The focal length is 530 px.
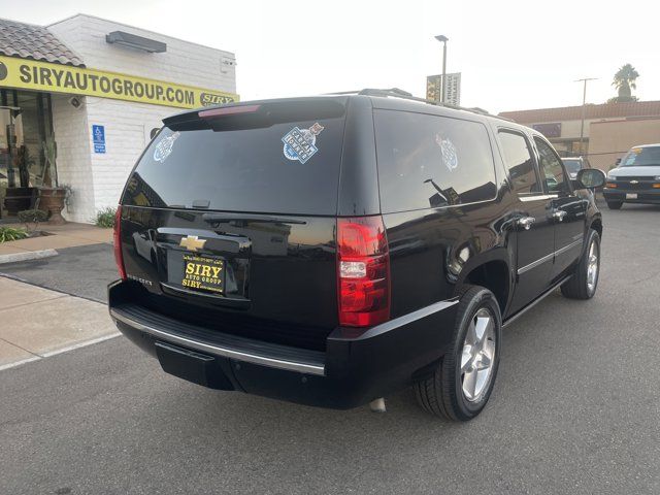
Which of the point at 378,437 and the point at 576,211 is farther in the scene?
the point at 576,211

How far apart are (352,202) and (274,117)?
722 mm

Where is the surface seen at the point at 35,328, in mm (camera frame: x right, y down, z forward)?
(-2771, 762, 5027)

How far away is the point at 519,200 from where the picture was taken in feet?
12.3

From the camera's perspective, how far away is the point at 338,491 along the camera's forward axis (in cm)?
254

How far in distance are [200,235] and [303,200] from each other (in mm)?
606

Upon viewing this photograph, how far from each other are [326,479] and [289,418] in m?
0.67

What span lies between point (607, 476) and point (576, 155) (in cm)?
3503

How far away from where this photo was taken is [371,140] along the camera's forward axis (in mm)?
2525

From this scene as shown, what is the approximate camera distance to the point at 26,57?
10281 mm

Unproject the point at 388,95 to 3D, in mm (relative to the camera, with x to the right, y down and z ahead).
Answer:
(316, -826, 2900)

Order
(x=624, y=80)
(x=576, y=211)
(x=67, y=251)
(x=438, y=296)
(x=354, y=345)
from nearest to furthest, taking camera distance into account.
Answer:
(x=354, y=345) → (x=438, y=296) → (x=576, y=211) → (x=67, y=251) → (x=624, y=80)

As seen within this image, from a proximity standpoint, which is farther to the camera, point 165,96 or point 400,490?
point 165,96

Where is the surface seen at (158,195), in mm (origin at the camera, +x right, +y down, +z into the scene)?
(-986, -299, 3068)

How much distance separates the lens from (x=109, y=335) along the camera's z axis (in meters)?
4.84

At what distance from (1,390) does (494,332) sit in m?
3.39

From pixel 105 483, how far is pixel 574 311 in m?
4.51

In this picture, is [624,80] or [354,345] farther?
[624,80]

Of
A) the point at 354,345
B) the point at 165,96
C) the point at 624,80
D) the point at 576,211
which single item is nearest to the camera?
the point at 354,345

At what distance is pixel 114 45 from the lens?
11914 millimetres

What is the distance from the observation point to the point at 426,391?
3006 mm

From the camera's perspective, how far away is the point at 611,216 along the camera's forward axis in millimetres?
14688

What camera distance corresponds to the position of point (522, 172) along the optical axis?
13.1 ft
